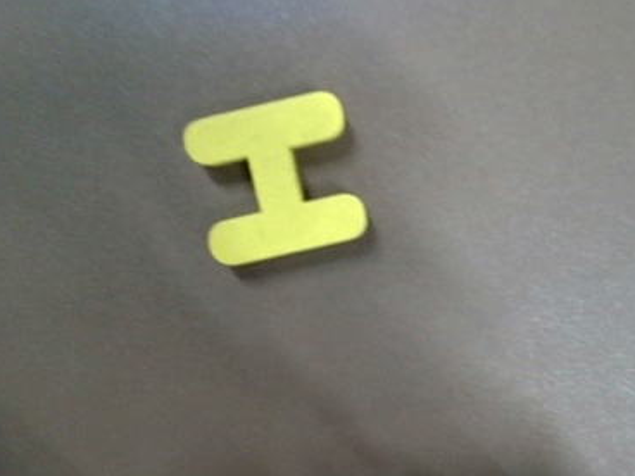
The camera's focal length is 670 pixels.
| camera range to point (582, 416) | 137 mm |
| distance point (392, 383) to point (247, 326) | 34 mm |
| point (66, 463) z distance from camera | 149 mm |
